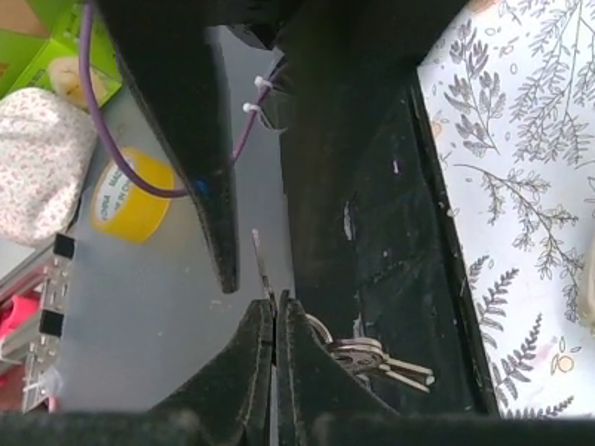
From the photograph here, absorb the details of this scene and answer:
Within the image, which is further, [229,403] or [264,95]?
[264,95]

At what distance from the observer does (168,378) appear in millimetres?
503

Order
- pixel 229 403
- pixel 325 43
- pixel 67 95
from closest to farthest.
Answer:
pixel 229 403 → pixel 325 43 → pixel 67 95

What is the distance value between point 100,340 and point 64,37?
1.365 ft

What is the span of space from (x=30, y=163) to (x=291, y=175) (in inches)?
17.18

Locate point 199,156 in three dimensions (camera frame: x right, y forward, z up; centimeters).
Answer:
(-2.2, 13.0, 1.5)

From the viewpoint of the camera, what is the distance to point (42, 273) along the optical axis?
772mm

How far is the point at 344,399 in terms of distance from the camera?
82 mm

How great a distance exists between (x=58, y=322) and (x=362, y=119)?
0.661 meters

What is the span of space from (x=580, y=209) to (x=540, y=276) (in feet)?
0.130

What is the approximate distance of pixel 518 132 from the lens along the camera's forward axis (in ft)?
1.131

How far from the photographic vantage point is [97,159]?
2.624 ft

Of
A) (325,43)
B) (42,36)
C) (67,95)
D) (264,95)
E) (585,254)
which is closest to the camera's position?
(325,43)

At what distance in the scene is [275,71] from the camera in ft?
1.841

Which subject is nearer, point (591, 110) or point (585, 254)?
point (585, 254)

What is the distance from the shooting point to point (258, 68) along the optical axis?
58.1 cm

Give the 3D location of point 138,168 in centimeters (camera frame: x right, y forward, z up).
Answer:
(-16.8, 61.4, 5.8)

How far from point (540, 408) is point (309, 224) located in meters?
0.188

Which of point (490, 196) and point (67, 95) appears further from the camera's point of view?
point (67, 95)

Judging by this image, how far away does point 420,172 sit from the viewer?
1.272 ft

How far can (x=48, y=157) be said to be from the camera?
2.485ft

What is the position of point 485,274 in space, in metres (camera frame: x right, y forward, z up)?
(0.105, 0.327, -0.029)

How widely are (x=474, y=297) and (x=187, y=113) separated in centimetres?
24.9
